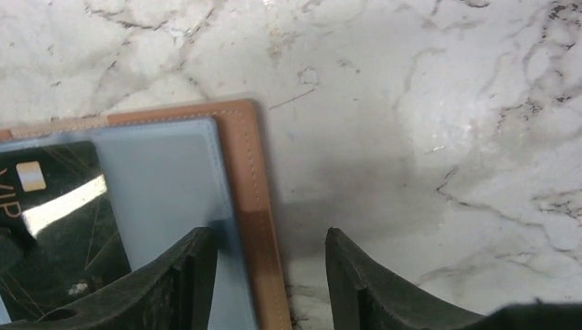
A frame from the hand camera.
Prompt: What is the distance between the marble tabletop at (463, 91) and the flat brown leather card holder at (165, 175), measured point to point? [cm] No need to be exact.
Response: Approximately 11 centimeters.

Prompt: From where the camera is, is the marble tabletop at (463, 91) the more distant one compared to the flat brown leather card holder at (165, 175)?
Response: no

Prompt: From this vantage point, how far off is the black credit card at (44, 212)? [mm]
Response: The camera is 163 millimeters from the black credit card at (44, 212).

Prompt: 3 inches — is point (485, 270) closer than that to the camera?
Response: no

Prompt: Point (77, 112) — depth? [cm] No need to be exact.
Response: The camera is 16 centimeters from point (77, 112).

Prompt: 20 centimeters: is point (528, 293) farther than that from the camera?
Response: no

